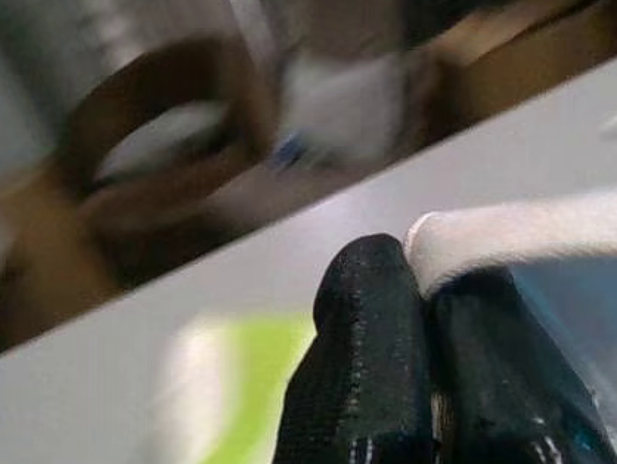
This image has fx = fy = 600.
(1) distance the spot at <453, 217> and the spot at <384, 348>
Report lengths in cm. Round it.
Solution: Roughly 3 centimeters in a straight line.
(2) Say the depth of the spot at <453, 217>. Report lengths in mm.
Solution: That's 88 millimeters.
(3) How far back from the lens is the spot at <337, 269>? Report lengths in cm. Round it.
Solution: About 8 centimeters from the camera.
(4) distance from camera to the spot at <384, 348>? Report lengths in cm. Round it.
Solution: That's 7 centimeters.
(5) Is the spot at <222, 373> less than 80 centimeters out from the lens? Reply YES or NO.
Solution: YES
